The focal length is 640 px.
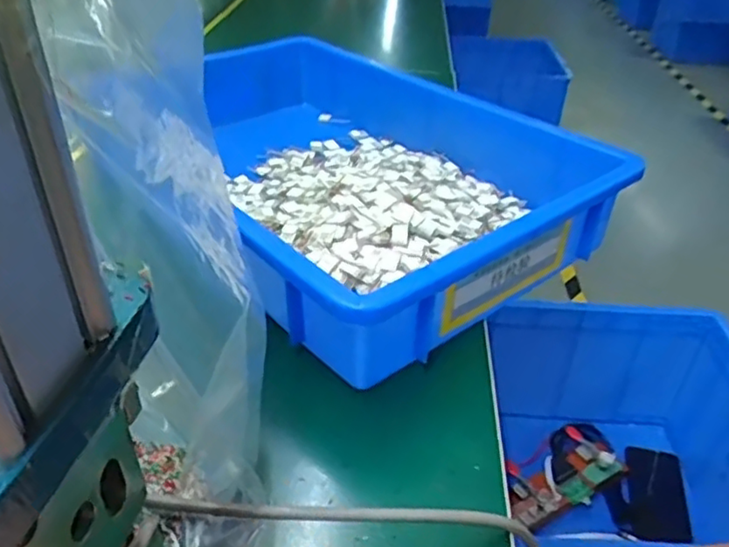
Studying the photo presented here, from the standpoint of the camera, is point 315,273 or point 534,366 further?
point 534,366

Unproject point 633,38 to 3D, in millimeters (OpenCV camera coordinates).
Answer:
(920, -803, 2189)

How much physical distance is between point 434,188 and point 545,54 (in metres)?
1.14

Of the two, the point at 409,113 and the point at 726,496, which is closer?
the point at 409,113

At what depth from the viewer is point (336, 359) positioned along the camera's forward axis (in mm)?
383

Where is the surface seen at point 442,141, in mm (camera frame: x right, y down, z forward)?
(71, -120, 580)

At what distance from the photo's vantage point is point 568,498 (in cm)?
88.4

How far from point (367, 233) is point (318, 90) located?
0.27m

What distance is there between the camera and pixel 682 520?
0.95 meters

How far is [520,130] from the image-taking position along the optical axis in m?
0.52

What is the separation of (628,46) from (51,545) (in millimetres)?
2498

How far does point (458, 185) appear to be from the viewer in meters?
0.54

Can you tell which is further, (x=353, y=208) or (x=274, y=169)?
(x=274, y=169)

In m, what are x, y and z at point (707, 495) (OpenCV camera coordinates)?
(0.473, 0.307, 0.882)

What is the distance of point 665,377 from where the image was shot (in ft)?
3.15

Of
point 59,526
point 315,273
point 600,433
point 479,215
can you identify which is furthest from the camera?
point 600,433

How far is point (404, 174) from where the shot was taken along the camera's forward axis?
1.813 ft

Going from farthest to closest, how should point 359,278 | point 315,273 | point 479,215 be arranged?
1. point 479,215
2. point 359,278
3. point 315,273

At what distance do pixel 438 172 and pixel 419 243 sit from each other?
114mm

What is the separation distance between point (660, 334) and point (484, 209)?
1.679ft

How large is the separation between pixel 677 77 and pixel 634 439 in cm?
161.0

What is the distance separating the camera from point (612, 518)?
2.883 feet

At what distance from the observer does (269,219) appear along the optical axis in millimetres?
498
